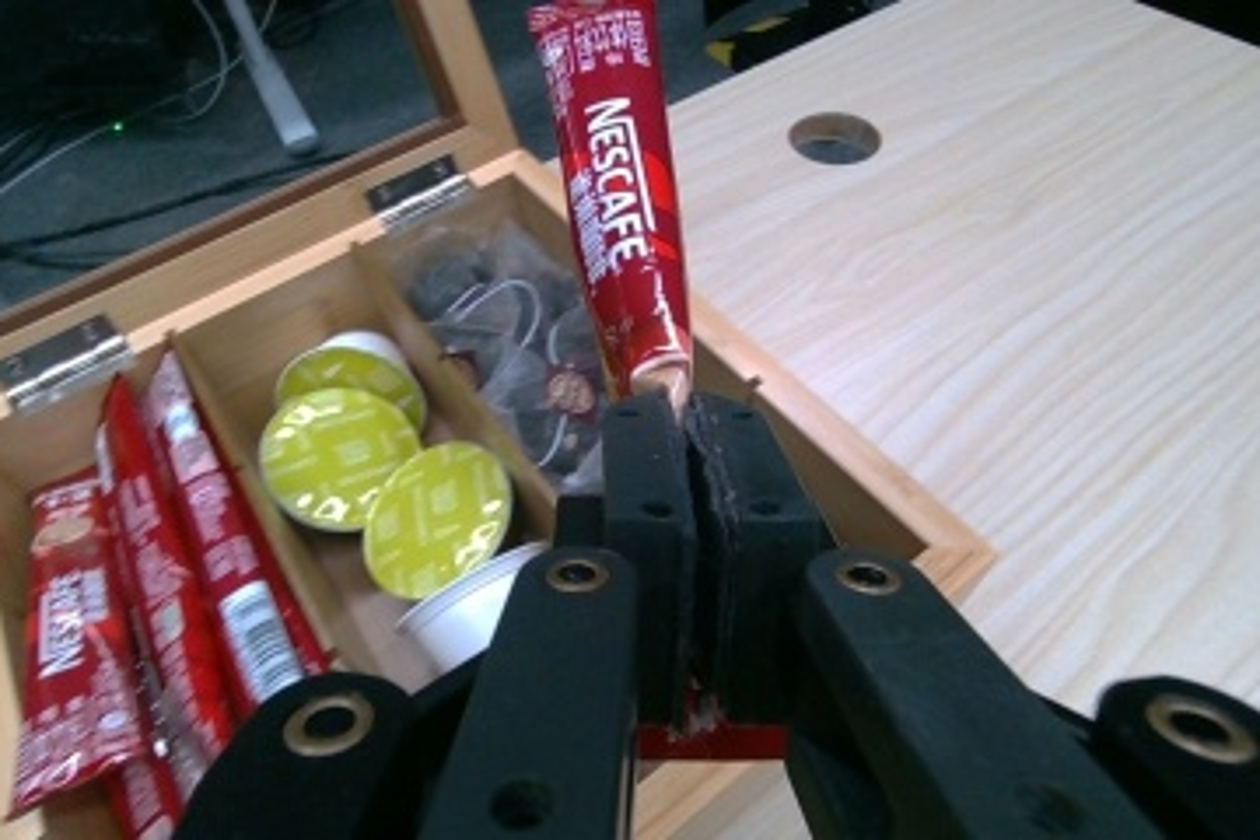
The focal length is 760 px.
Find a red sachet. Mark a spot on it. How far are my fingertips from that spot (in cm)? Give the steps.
Where the fingertips would meet: pixel (681, 463), depth ≈ 11.2 cm
Red sachet: pixel (78, 726), depth ≈ 16.5 cm
Ahead = object depth − fingertip depth = 16.5 − 11.2 = 5.3 cm
Right of the fingertips ≈ -12.7 cm
Down from the fingertips ≈ 6.1 cm
Total distance = √(ahead² + right² + down²) = √(5.3² + (-12.7)² + 6.1²) = 15.1 cm
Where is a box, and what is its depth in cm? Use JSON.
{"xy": [243, 288], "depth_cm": 26.8}
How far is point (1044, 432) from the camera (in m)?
0.293
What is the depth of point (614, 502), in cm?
8.3
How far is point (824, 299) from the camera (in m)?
0.343
